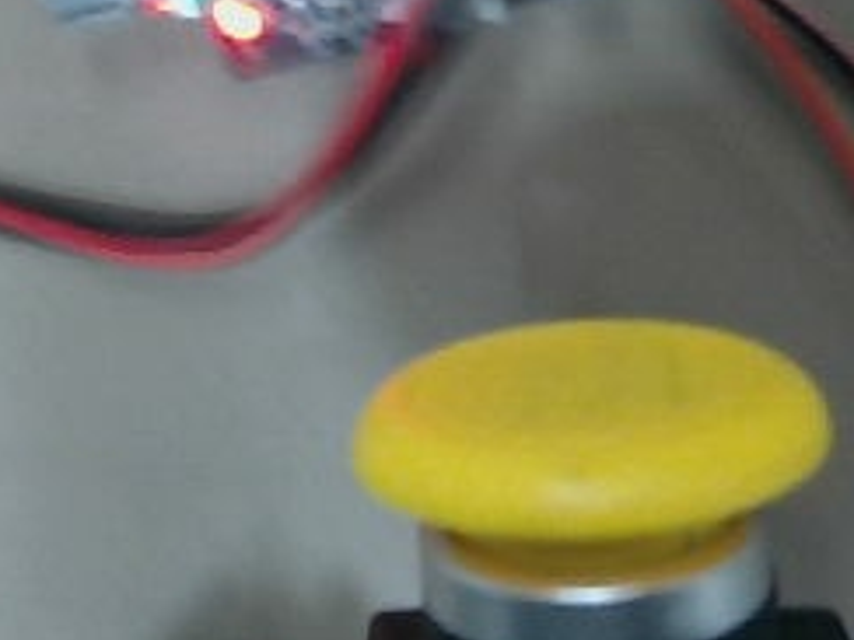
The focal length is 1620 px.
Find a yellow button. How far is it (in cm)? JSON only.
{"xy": [572, 428], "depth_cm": 14.1}
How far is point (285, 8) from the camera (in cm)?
18.8
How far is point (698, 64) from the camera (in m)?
0.190
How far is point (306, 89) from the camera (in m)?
0.195
